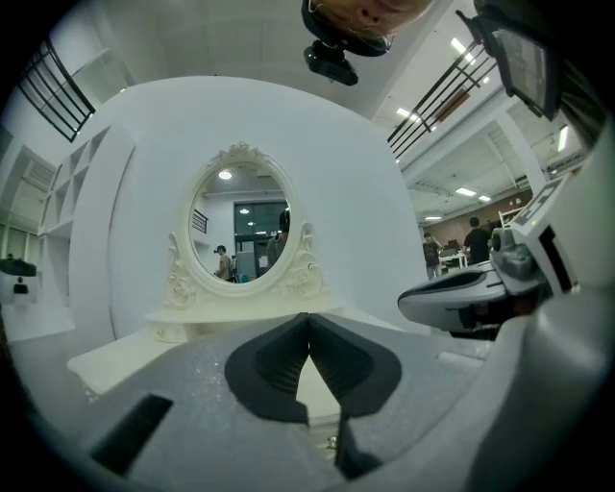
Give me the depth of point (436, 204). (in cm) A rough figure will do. About 419 cm from the camera.
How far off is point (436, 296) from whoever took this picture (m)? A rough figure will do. That's 0.10 m.
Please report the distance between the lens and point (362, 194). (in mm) I'd say 753 mm.
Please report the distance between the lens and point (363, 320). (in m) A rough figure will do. Depth: 0.54 m.
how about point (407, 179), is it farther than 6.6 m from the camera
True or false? False.
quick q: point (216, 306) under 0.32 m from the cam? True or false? False.
